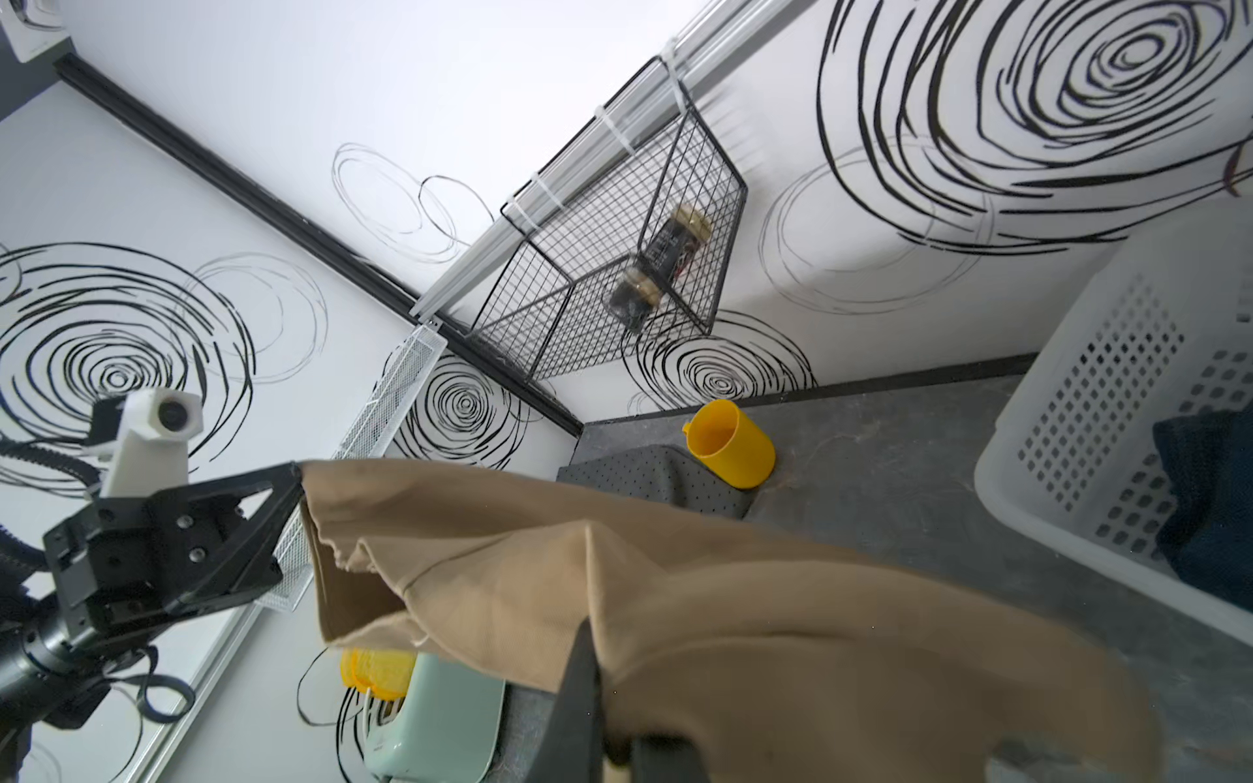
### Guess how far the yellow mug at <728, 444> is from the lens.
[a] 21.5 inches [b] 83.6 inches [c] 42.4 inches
a

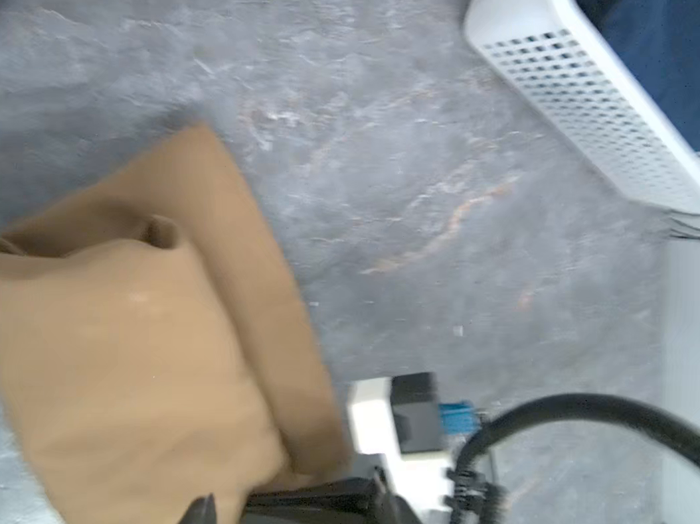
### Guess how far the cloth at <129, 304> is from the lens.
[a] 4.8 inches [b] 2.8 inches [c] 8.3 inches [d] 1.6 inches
c

